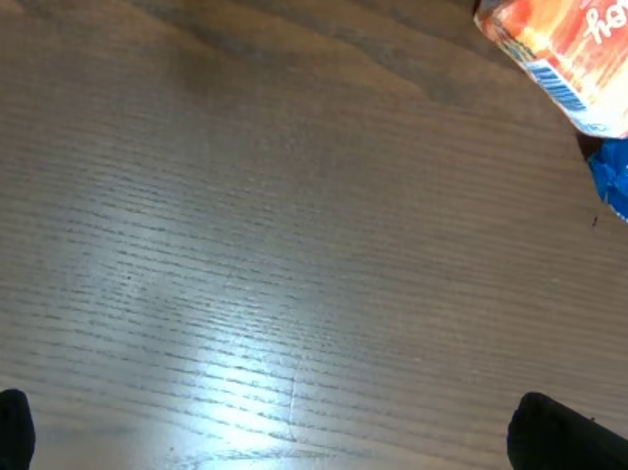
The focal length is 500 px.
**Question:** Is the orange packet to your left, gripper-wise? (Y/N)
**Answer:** N

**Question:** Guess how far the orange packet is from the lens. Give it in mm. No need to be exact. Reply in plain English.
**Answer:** The depth of the orange packet is 177 mm.

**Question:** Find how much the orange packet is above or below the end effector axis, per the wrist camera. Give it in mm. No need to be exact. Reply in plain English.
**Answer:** In the end effector frame, the vertical misalignment between the approach axis and the orange packet is 63 mm up.

